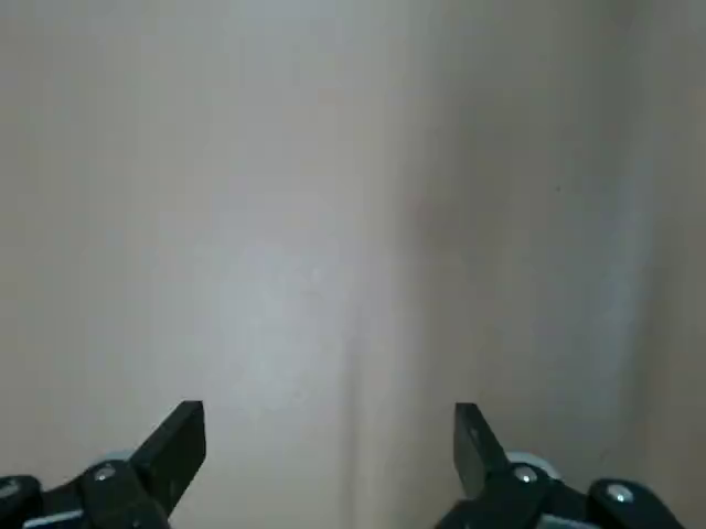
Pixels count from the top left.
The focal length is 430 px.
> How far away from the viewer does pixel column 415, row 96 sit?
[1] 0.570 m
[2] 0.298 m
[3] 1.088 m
[1]
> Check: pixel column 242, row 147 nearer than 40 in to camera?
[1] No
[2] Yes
[2]
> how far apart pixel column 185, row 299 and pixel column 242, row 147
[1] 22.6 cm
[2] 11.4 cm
[1]
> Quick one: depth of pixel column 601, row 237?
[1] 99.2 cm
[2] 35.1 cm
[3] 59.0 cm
[3]
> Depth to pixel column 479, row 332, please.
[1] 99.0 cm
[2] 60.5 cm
[2]
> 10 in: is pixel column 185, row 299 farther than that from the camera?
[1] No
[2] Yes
[2]
